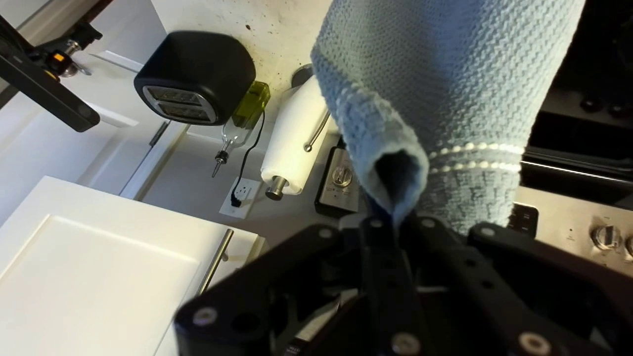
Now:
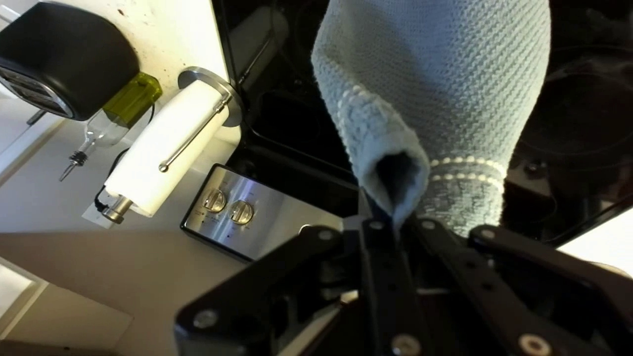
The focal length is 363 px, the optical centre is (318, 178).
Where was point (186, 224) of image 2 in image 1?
[320, 200]
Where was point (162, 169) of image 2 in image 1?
[307, 149]
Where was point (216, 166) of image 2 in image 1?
[334, 149]
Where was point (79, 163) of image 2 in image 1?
[224, 160]
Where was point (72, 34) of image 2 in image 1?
[209, 52]
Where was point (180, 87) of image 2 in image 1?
[294, 85]
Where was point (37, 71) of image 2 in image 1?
[193, 83]
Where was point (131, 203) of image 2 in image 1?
[285, 182]
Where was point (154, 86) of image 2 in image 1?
[265, 91]
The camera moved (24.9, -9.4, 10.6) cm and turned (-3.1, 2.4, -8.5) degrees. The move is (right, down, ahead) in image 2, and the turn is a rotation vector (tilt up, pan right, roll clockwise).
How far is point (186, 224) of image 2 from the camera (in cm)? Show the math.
Same point in image 1: (320, 200)
Lens distortion: small
With the camera's turn undone = (320, 200) rotated by (3.1, -2.4, 8.5) degrees = (303, 179)
Parallax in x = 303 - 186 = 117 px
Pixels from centre = 303 - 318 = -15 px
Depth = (focal length × move right - pixels from centre × move ahead) / parallax = (363 × 24.9 - (-15) × 10.6) / 117 = (9038.7 - (-159)) / 117 = 9197.7 / 117 = 78.6 cm
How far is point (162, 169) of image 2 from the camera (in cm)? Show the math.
Same point in image 1: (307, 149)
Lens distortion: small
With the camera's turn undone = (307, 149) rotated by (3.1, -2.4, 8.5) degrees = (298, 127)
Parallax in x = 298 - 162 = 136 px
Pixels from centre = 298 - 318 = -20 px
Depth = (focal length × move right - pixels from centre × move ahead) / parallax = (363 × 24.9 - (-20) × 10.6) / 136 = (9038.7 - (-212)) / 136 = 9250.7 / 136 = 68.0 cm
